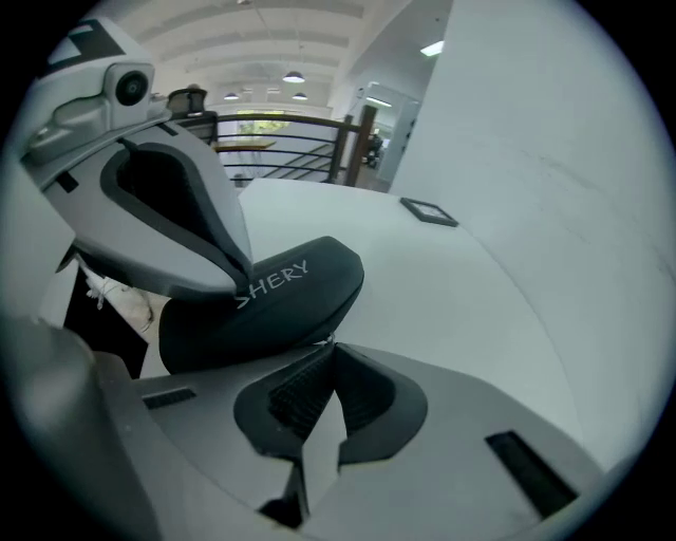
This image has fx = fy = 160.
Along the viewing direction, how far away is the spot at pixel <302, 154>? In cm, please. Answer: Around 161.9 cm.
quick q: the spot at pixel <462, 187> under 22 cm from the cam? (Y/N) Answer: N.
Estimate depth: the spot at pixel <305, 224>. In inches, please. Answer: Around 9.6 in.
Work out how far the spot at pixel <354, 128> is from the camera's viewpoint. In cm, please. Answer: Around 140.9 cm.
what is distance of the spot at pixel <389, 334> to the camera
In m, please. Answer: Around 0.139 m.
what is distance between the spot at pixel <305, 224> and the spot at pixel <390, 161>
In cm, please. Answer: Around 475.2 cm.
